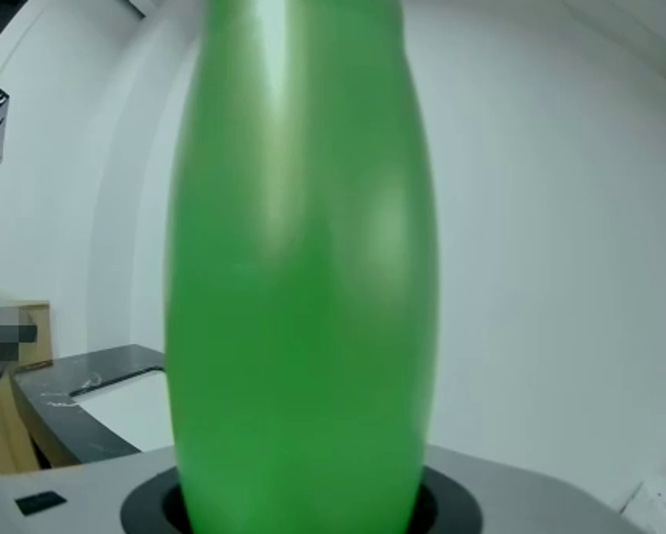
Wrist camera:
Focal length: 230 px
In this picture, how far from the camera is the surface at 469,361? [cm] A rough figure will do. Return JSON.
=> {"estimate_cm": 55}
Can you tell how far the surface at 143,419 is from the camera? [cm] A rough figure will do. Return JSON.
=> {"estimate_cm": 33}
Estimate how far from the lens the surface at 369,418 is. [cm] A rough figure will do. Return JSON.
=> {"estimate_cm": 4}
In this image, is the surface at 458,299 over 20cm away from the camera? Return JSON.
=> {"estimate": true}
